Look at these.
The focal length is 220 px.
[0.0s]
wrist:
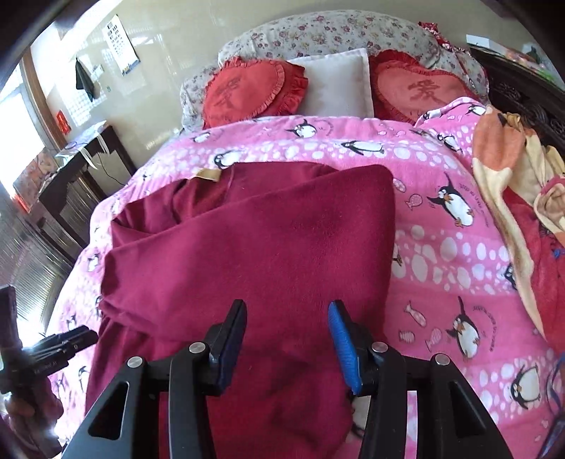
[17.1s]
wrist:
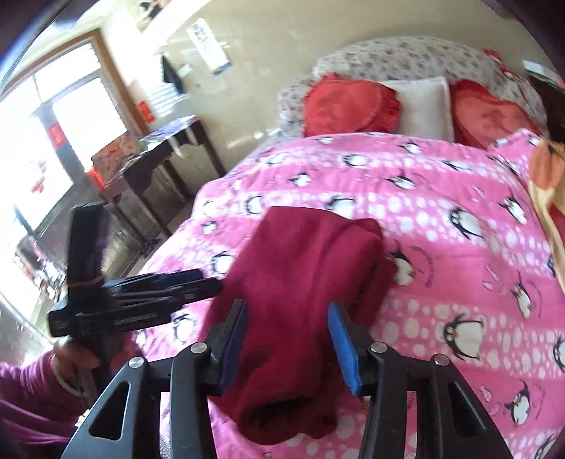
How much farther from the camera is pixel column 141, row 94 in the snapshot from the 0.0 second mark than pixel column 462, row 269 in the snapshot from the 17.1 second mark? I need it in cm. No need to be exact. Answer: 75
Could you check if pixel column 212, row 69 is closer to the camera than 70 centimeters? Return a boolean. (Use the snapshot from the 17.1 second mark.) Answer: false
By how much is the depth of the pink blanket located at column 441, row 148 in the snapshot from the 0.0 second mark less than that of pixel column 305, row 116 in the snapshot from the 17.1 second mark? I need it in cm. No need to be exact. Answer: 60
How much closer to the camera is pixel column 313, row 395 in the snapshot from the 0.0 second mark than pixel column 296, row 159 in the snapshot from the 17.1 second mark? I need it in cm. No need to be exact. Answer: 31
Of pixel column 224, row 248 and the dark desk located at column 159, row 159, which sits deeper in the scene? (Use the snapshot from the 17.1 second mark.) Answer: dark desk located at column 159, row 159
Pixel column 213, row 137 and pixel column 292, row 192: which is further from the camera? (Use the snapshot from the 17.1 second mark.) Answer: pixel column 213, row 137
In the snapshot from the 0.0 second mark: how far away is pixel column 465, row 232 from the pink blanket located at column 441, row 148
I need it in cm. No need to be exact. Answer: 12
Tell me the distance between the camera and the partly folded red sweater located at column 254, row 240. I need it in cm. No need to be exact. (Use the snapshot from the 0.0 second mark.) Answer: 18
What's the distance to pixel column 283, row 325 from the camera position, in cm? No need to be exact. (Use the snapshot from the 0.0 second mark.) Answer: 15
